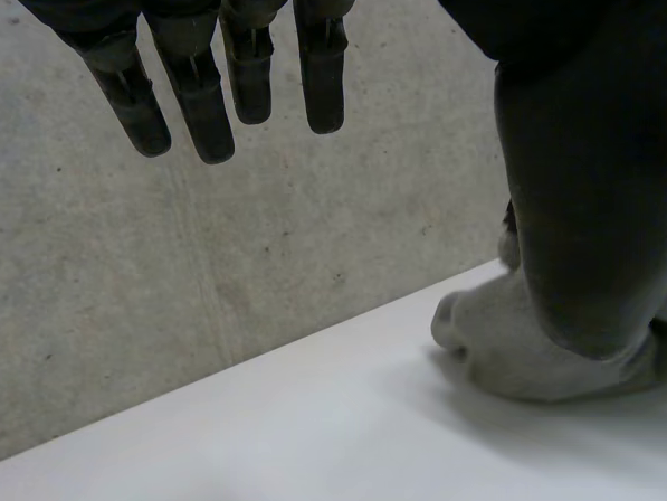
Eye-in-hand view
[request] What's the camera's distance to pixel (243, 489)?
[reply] about 381 mm
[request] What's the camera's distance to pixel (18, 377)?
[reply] about 516 mm
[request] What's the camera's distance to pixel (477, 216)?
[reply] about 901 mm
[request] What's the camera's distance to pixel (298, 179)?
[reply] about 696 mm
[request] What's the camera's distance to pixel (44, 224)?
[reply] about 527 mm
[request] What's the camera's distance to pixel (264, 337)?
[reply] about 673 mm
